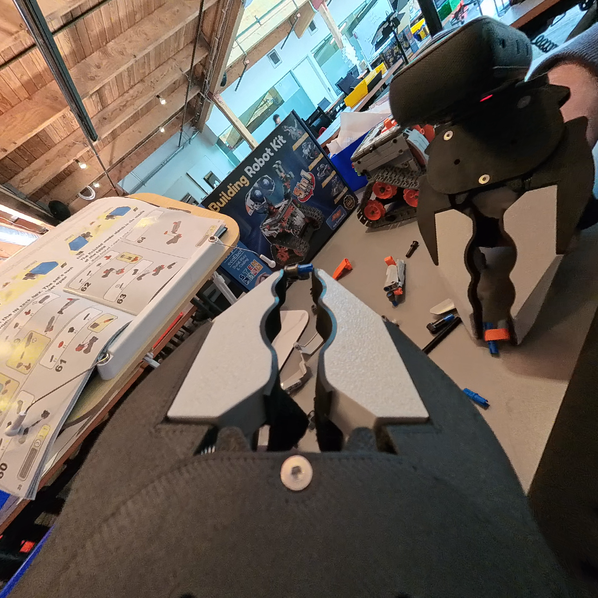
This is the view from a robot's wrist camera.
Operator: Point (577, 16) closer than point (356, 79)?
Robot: Yep.
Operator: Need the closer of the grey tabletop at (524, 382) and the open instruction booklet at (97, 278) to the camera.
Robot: The grey tabletop.
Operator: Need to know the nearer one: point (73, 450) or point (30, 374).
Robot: Point (30, 374).
